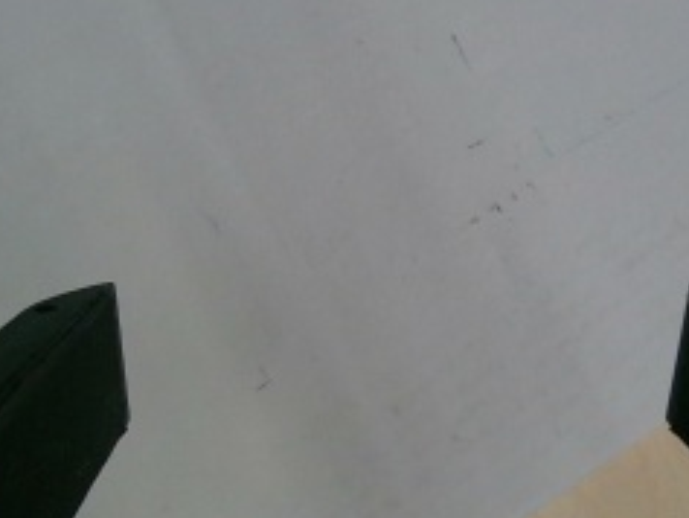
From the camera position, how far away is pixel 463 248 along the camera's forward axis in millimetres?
260

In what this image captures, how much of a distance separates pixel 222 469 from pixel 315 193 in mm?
112

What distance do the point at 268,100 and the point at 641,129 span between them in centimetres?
16.2

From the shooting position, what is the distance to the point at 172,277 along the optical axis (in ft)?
0.78

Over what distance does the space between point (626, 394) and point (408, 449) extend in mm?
98

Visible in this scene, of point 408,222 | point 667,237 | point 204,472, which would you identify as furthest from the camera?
point 667,237

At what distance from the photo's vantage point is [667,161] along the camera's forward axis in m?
0.28

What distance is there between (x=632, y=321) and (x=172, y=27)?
224 millimetres

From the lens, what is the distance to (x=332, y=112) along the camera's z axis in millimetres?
254

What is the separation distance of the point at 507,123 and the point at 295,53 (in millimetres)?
92

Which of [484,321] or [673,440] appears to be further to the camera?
[673,440]

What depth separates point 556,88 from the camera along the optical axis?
0.27m

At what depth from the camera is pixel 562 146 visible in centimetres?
27.1

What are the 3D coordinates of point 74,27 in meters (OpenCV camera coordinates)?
(-0.102, -0.087, 0.238)

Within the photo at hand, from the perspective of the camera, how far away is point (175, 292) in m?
0.24

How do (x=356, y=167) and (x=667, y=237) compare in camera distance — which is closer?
(x=356, y=167)

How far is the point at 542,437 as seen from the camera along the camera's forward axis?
0.26 m

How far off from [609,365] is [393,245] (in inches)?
4.18

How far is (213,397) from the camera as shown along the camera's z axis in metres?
0.24

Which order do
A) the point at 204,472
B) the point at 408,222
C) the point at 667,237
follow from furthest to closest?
1. the point at 667,237
2. the point at 408,222
3. the point at 204,472

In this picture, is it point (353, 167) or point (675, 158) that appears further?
point (675, 158)

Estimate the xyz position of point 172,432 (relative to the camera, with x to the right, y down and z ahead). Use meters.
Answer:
(-0.064, 0.065, 0.234)

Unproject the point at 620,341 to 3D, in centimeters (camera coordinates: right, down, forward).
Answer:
(11.8, 3.5, 26.9)
